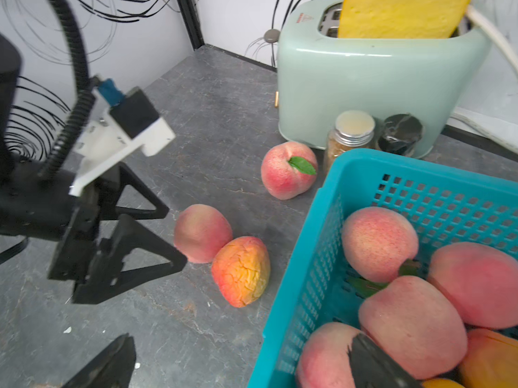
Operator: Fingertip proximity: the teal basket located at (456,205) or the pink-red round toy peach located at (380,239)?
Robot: the pink-red round toy peach
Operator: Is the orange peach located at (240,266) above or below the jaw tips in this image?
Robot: above
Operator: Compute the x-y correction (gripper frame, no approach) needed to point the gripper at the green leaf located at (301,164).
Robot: right by 8 cm; down by 2 cm
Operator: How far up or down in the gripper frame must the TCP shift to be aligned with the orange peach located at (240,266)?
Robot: down by 9 cm
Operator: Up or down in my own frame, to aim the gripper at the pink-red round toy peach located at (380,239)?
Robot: down
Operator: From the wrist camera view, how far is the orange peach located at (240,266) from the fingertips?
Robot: approx. 16 cm
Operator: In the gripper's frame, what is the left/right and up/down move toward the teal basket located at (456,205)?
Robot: right by 21 cm; down by 3 cm
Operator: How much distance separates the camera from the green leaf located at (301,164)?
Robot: approx. 31 cm
